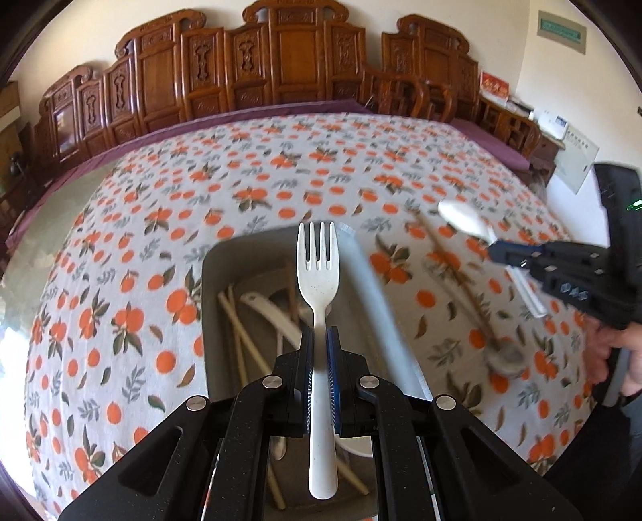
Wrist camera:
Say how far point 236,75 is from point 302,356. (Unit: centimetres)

129.1 cm

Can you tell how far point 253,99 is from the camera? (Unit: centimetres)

94.8 cm

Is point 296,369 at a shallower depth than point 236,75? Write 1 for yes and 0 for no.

1

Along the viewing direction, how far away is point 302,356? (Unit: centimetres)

9.1 cm

